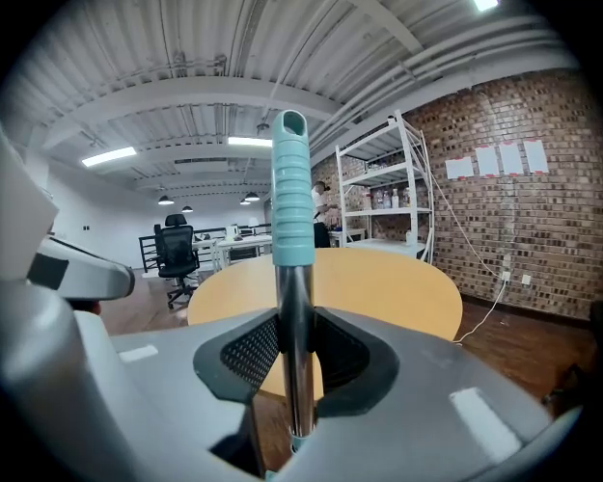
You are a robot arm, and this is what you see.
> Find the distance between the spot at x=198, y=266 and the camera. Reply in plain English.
Its depth is about 1.91 meters.
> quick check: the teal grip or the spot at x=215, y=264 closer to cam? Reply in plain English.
I'd say the teal grip.
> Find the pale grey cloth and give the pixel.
No pale grey cloth in view, so I can't say.
